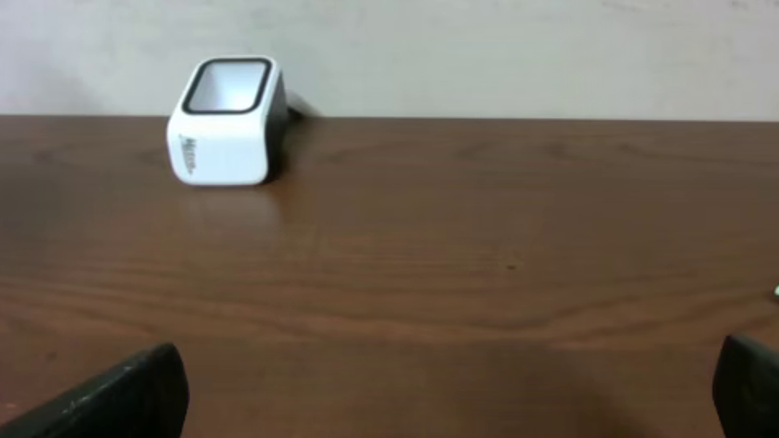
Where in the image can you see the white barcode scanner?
(x=226, y=122)
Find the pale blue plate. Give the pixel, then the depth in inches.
Pale blue plate not found.
